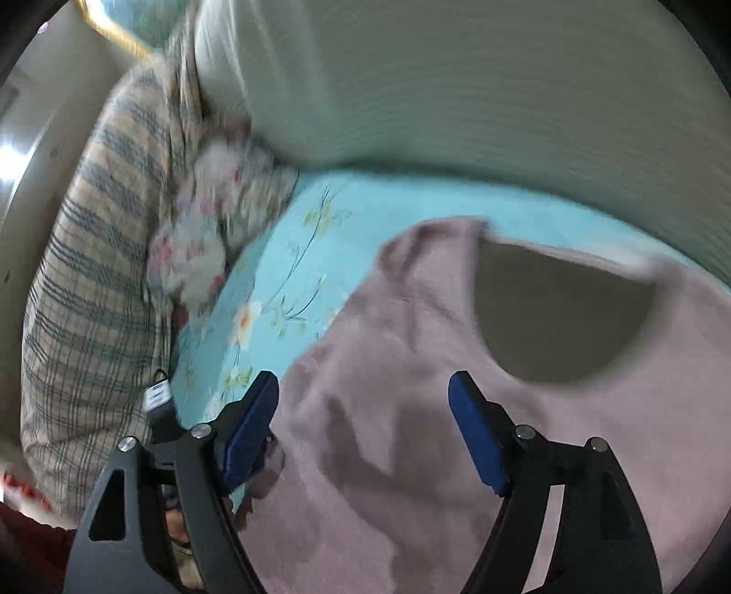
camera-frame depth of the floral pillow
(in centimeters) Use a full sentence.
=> The distance from the camera to the floral pillow comes out to 46 centimetres.
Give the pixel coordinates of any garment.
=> (410, 456)
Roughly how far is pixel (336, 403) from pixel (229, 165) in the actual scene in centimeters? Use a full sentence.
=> The vector from pixel (336, 403) to pixel (229, 165) has a length of 46 centimetres.
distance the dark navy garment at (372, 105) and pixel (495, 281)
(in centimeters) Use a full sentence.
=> I can't spot any dark navy garment.
